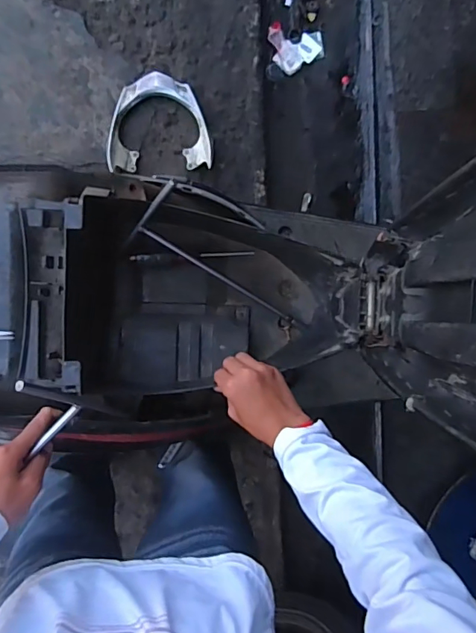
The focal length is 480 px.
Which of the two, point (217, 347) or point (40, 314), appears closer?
point (40, 314)

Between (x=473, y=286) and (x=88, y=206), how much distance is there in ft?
1.49

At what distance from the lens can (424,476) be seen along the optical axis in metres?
1.27

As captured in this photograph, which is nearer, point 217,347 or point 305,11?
point 217,347

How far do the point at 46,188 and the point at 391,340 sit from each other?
47.1 cm

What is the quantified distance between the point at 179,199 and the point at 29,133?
74.9 centimetres

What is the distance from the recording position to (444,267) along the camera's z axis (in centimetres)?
51.9

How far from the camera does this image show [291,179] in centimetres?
132.1

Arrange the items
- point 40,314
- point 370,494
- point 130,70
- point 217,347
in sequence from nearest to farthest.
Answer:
point 370,494
point 40,314
point 217,347
point 130,70

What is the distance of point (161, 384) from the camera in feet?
2.22

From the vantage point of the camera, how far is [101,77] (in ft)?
4.04

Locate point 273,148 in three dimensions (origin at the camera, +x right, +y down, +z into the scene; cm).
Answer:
(9.8, -46.4, 134.6)

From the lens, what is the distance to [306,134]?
1289 mm

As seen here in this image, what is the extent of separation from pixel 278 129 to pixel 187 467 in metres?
0.96

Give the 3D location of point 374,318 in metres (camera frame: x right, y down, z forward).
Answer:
(0.177, 0.004, 0.629)

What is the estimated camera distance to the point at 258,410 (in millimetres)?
533

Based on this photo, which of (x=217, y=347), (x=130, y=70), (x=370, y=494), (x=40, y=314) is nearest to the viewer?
(x=370, y=494)

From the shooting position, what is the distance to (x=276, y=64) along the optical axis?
129.6 cm

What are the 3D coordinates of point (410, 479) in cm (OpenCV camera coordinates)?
(46.1, 44.0, 127.6)

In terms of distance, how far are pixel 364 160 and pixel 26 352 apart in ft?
3.47

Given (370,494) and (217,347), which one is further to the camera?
(217,347)

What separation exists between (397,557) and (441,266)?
0.982 ft

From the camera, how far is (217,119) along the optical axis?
1273 millimetres
